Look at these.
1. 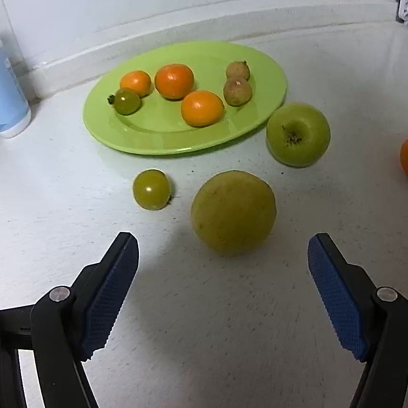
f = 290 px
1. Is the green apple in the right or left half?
right
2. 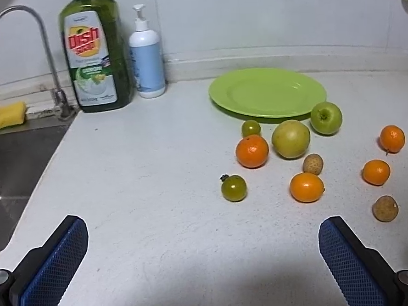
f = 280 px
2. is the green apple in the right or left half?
right
